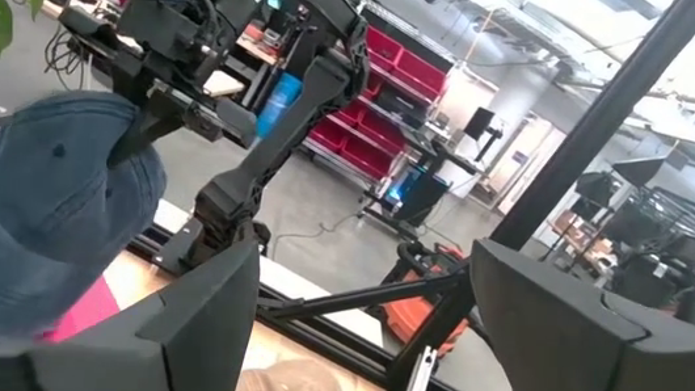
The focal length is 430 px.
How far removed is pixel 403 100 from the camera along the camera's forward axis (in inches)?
175.94

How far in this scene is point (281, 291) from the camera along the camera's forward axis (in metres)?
0.741

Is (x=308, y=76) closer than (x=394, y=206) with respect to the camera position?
Yes

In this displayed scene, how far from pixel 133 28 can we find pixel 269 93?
3.968 meters

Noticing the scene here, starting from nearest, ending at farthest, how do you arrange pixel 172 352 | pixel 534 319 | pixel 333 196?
1. pixel 172 352
2. pixel 534 319
3. pixel 333 196

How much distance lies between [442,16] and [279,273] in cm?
454.9

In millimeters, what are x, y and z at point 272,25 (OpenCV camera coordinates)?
(-805, -1808, 4441)

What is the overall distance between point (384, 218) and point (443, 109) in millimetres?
1390

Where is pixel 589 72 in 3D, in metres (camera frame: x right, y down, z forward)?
(2.590, -1.317, 4.602)

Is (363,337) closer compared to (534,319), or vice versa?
(534,319)

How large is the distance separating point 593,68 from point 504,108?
0.973 meters

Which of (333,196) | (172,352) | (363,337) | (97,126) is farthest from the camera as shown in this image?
(333,196)

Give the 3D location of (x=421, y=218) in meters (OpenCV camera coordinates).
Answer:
(0.724, 0.224, 4.222)

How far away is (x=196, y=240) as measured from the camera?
2.112 ft

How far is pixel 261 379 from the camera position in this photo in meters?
0.456

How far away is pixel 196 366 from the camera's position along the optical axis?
0.221 feet

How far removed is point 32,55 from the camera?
2.947 metres

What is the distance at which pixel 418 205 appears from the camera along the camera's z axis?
4182mm

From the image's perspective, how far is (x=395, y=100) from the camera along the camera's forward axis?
4460 mm

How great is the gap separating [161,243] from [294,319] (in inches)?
9.63

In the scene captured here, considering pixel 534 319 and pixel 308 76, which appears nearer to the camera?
pixel 534 319

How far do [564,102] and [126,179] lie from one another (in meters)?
5.147

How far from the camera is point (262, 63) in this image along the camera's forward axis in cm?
407.1
